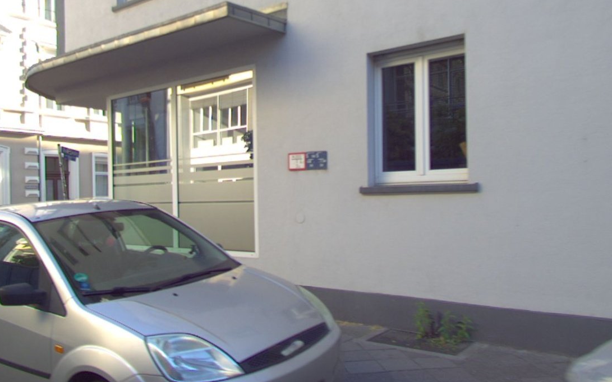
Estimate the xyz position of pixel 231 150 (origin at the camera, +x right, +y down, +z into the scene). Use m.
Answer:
(-1.00, -0.53, 7.48)

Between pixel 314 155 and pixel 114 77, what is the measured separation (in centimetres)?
405

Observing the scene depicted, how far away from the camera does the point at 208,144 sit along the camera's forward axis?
25.2 ft

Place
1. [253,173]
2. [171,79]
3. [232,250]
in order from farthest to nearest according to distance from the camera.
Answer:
[171,79]
[253,173]
[232,250]

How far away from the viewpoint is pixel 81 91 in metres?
9.15

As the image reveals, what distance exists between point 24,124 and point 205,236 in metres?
19.9

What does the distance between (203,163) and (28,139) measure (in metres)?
16.8

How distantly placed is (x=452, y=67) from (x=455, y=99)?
1.77ft

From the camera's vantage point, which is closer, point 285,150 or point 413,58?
point 413,58

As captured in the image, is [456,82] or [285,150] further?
[456,82]

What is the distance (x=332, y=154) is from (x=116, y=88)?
4.15m

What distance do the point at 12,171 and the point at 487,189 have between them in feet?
65.9

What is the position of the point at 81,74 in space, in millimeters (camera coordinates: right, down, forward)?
(-3577, -1815, 8717)

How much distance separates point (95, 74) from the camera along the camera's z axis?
28.9ft

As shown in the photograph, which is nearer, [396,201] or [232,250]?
[232,250]

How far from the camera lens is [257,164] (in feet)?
22.6

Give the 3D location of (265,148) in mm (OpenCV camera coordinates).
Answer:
(-497, -511, 6825)

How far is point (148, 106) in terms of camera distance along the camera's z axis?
9.47m

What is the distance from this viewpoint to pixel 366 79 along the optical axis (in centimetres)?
605

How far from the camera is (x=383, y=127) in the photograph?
20.3 feet

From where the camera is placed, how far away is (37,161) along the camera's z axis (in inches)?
850

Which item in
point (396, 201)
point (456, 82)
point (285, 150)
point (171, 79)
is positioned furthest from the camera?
point (456, 82)

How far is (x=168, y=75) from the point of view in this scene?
7905 mm
